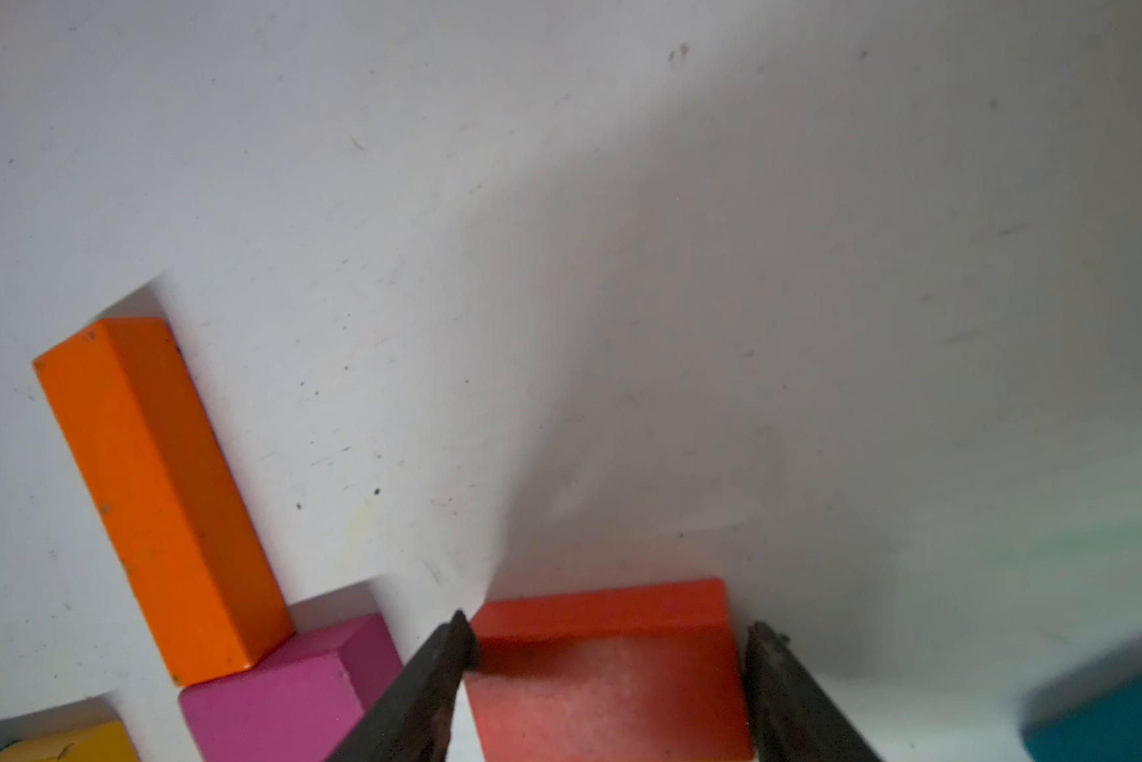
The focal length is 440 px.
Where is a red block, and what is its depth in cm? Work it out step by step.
Position in the image: (613, 692)
Endpoints: (469, 697), (738, 670)
Size in pixels = sqrt((738 - 469)**2 + (697 - 670)**2) = 270 px
True size ~ 5.8 cm
Depth = focal length * true size / size in pixels = 440 * 5.8 / 270 = 9.5 cm
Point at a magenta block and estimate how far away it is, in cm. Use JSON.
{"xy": [284, 700], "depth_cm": 11.2}
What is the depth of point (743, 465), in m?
0.093
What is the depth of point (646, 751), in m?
0.092
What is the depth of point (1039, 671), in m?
0.087
